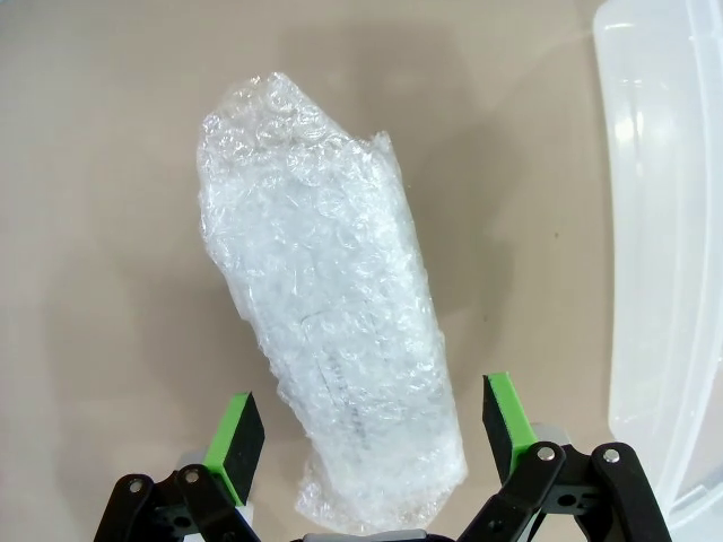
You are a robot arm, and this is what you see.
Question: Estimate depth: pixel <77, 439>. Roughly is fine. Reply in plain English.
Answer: It's roughly 21 centimetres from the lens.

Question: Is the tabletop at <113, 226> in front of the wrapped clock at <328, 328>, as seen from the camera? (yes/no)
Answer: no

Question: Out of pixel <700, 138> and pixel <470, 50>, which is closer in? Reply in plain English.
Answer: Pixel <470, 50> is closest.

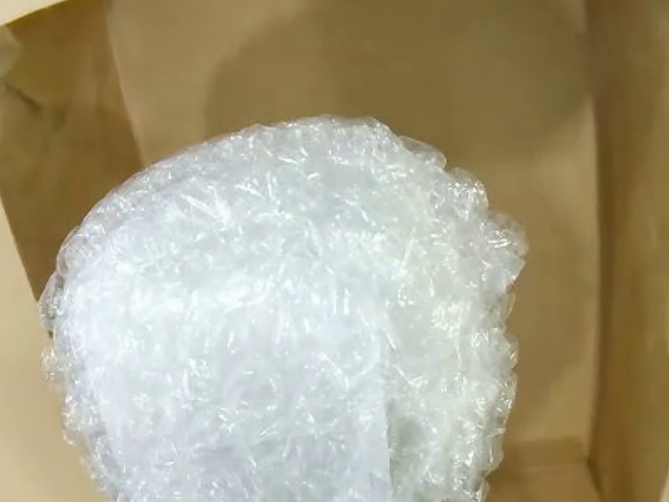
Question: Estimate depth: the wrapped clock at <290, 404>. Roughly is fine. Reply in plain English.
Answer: It's roughly 8 centimetres from the lens.

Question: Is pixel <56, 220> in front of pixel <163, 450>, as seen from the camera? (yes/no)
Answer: no

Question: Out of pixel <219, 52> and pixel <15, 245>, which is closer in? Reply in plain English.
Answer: Pixel <15, 245> is closest.

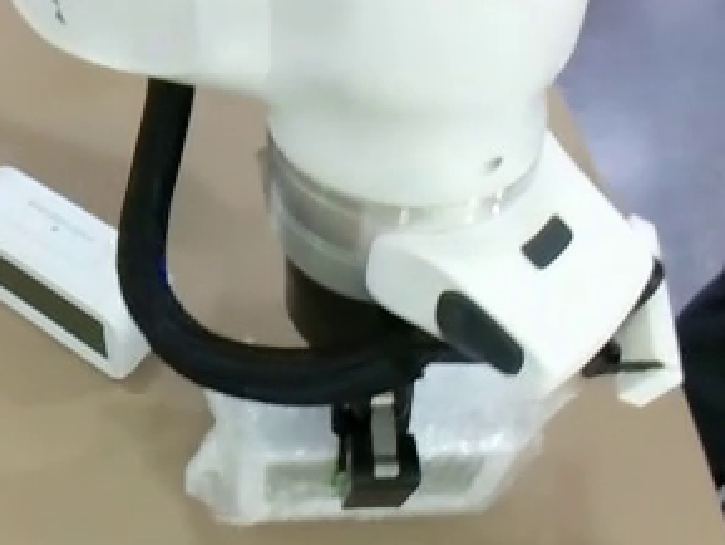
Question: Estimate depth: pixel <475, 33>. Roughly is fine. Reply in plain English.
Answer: It's roughly 22 centimetres from the lens.

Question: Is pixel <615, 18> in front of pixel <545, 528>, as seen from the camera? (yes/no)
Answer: no

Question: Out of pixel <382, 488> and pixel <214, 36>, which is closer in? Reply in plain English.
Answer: Pixel <214, 36> is closest.

